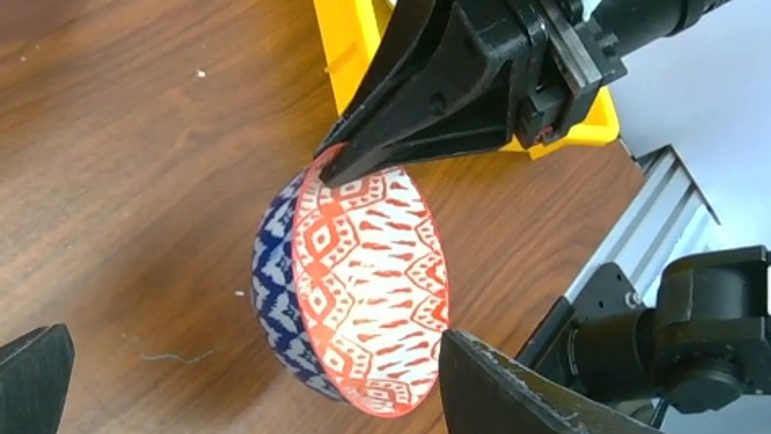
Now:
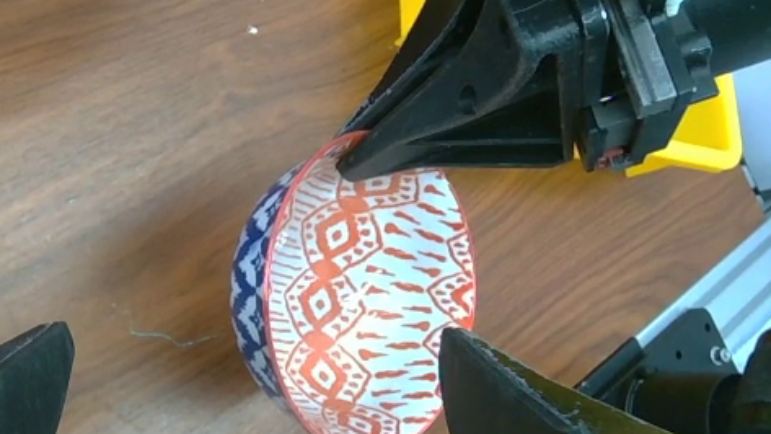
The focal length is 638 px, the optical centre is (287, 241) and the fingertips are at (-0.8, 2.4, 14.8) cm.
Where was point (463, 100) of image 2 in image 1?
[433, 104]
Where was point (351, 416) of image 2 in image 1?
[367, 389]
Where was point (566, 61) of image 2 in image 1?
[518, 63]
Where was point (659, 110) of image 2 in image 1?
[590, 89]
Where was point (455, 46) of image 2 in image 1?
[419, 63]
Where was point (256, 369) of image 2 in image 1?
[292, 357]
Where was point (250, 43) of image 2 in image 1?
[200, 85]
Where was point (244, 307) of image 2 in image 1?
[275, 304]
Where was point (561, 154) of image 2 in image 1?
[504, 137]
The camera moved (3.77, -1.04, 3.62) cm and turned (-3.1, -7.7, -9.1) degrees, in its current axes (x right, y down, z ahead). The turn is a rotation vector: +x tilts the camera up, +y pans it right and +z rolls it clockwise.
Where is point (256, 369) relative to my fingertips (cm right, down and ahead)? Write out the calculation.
Same point in image 1: (292, 357)
Lens distortion: small
Corrected for the turn = (292, 357) rotated by (3.1, 7.7, 9.1) degrees = (362, 329)
Parallax in x = 362 - 256 = 106 px
Pixels from centre = 362 - 287 = 75 px
Depth = (focal length * move right - pixels from centre * move ahead) / parallax = (638 * 3.77 - 75 * 3.62) / 106 = (2405.26 - 271.5) / 106 = 2133.76 / 106 = 20.1 cm
Right of the camera = (x - centre x) * depth / focal length = (256 - 287) * 20.1 / 638 = -1.0 cm
Down from the camera = (y - centre y) * depth / focal length = (369 - 241) * 20.1 / 638 = 4.0 cm
Offset = (right, down, depth) - fingertips = (-1.0, 4.0, 20.1) - (-0.8, 2.4, 14.8) = (-0.2, 1.6, 5.3) cm
Between the fingers? no
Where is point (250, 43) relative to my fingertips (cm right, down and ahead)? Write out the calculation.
Same point in image 1: (200, 85)
Lens distortion: small
Corrected for the turn = (200, 85) rotated by (3.1, 7.7, 9.1) degrees = (314, 44)
Parallax in x = 314 - 250 = 64 px
Pixels from centre = 314 - 287 = 27 px
Depth = (focal length * move right - pixels from centre * move ahead) / parallax = (638 * 3.77 - 27 * 3.62) / 64 = (2405.26 - 97.74) / 64 = 2307.52 / 64 = 36.1 cm
Right of the camera = (x - centre x) * depth / focal length = (250 - 287) * 36.1 / 638 = -2.1 cm
Down from the camera = (y - centre y) * depth / focal length = (43 - 241) * 36.1 / 638 = -11.2 cm
Offset = (right, down, depth) - fingertips = (-2.1, -11.2, 36.1) - (-0.8, 2.4, 14.8) = (-1.3, -13.6, 21.3) cm
Between the fingers? no
